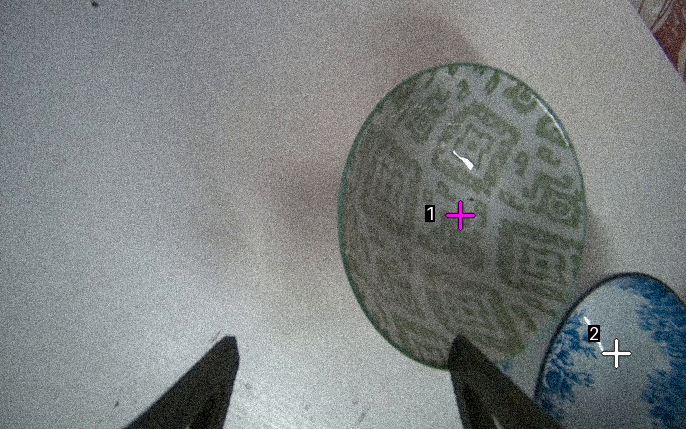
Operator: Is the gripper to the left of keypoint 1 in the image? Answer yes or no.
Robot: yes
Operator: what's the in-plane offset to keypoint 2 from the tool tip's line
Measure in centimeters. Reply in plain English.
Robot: 18.0 cm right and 6.1 cm down in the end effector's frame.
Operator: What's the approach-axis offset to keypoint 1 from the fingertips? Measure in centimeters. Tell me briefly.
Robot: Approximately 7.1 cm.
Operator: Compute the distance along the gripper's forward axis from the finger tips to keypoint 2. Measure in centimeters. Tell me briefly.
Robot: Approx. 3.7 cm.
